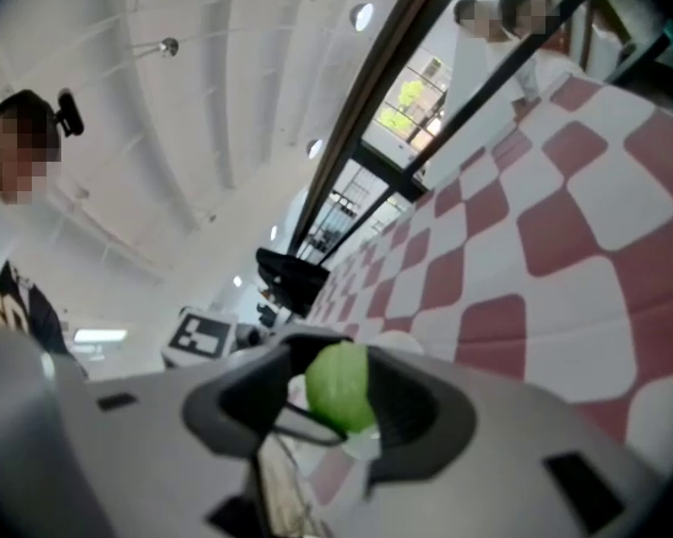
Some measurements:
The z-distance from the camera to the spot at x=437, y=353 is 0.2 meters.
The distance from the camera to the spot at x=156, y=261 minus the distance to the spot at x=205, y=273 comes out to -1.0 meters.
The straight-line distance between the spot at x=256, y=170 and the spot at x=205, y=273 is 3.3 meters.
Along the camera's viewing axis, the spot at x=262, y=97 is 3.1 meters out.
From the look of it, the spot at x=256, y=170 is 4.8 meters from the camera.
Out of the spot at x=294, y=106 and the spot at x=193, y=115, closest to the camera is the spot at x=193, y=115.
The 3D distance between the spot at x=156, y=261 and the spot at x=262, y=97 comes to 4.5 meters.
